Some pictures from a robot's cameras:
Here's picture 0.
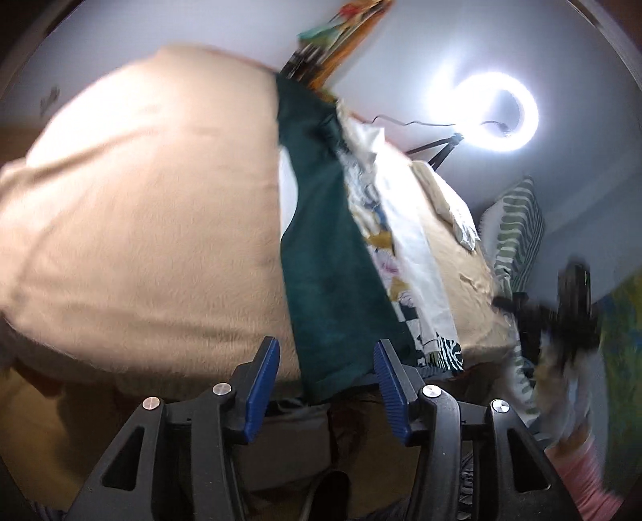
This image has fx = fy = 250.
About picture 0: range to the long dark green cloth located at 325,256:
0.210 m.
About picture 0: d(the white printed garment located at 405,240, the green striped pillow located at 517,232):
0.915 m.
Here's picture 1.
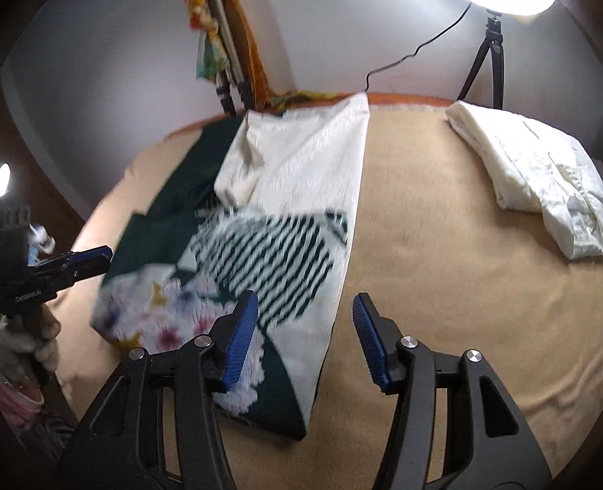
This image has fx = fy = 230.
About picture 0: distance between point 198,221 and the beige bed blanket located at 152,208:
0.035 m.
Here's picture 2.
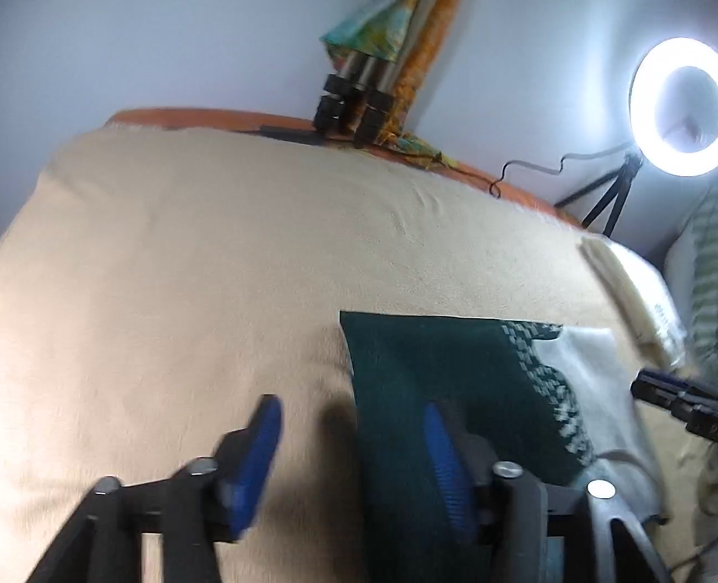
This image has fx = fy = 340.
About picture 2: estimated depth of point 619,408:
0.216 m.
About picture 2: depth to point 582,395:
0.203 m.
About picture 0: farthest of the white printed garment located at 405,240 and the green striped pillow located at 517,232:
The green striped pillow.
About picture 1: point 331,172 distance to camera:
0.231 m.
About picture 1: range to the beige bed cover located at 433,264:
0.153 m.
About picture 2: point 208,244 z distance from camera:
0.169 m.
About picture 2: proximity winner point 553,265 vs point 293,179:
Point 293,179.
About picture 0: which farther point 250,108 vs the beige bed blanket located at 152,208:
Point 250,108.
